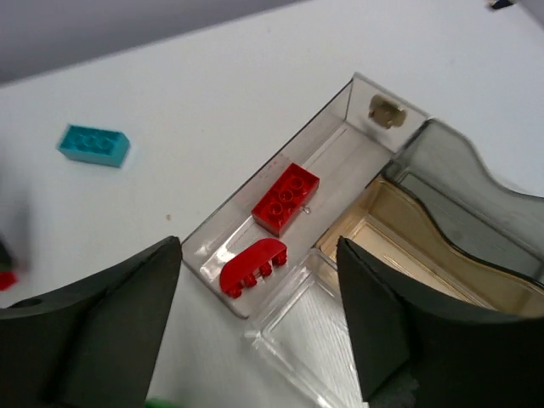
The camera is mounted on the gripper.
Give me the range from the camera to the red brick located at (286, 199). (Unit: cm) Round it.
31 cm

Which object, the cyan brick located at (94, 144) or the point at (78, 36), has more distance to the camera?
the point at (78, 36)

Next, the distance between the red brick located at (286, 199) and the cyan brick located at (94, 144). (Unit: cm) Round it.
21 cm

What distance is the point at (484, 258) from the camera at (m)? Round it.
0.29 m

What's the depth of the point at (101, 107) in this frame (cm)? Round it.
39 cm

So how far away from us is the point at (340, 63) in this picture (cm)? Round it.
40 cm

